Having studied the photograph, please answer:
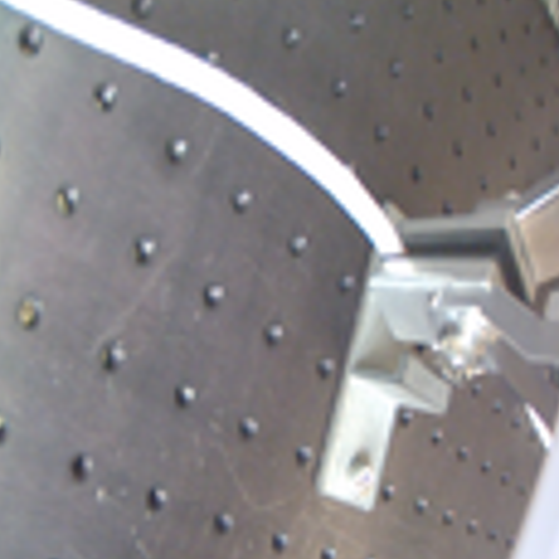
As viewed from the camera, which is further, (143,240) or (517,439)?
(517,439)

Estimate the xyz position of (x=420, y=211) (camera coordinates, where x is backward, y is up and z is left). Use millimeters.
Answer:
(-213, 22, -60)

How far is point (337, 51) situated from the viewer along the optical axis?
186 mm

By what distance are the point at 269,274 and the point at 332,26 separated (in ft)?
0.247

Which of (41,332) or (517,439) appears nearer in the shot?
(41,332)

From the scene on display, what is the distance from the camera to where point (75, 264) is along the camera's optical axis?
0.131 meters

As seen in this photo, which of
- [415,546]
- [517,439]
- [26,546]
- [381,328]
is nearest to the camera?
[26,546]

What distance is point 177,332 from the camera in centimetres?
14.8

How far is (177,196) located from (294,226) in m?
0.043

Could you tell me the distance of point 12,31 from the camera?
0.390 feet

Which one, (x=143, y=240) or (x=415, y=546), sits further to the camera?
(x=415, y=546)

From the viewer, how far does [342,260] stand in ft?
0.609

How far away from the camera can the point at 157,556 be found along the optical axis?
0.144 metres

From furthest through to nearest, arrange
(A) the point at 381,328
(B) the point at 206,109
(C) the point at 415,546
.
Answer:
(C) the point at 415,546, (A) the point at 381,328, (B) the point at 206,109

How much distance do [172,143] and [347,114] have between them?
2.81 inches

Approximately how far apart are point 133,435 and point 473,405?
0.556ft

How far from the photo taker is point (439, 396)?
0.177 meters

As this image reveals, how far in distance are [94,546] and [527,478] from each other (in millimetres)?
250

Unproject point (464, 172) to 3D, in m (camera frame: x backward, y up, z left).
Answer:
(-0.233, 0.038, -0.087)

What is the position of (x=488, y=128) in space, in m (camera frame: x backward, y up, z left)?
(-0.251, 0.059, -0.109)

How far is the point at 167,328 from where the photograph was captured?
0.480ft

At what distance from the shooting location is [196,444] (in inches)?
5.97

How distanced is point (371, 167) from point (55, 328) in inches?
4.87
